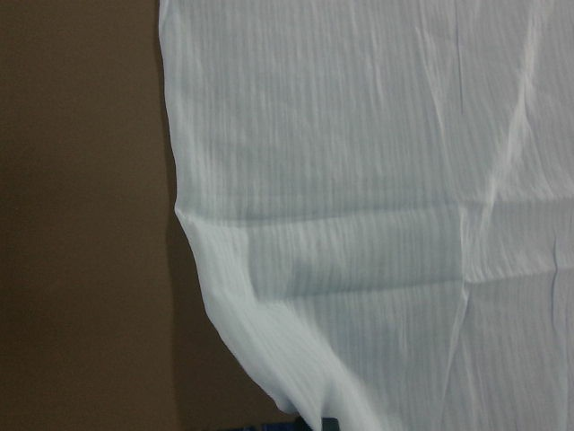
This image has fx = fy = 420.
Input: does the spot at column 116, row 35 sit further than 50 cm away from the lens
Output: no
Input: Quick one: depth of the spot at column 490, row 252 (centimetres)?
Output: about 22.3 cm
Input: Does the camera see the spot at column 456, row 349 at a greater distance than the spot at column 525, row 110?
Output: no
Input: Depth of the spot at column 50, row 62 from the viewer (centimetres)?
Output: about 20.9 cm
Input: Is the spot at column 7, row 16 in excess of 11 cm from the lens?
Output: yes
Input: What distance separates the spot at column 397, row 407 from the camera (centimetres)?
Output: about 20.2 cm
